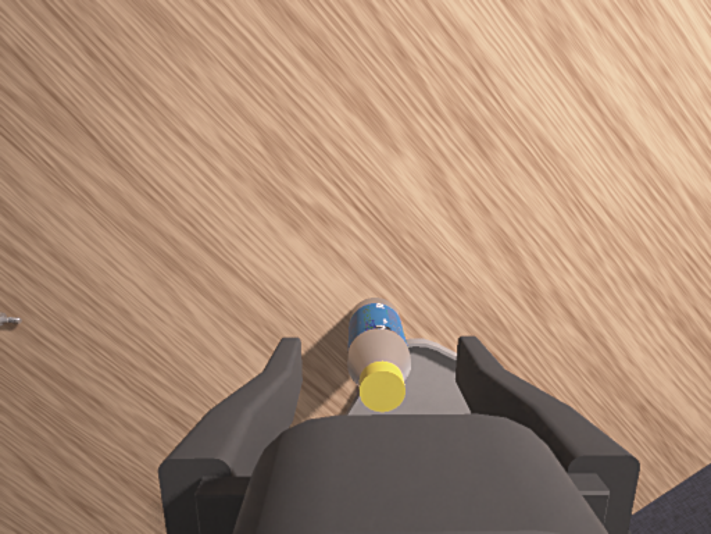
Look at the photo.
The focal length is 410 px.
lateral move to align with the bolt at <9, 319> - left: 32 cm
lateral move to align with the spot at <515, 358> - right: 14 cm
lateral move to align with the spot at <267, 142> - left: 8 cm
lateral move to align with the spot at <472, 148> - right: 9 cm
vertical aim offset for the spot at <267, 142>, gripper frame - up: 9 cm
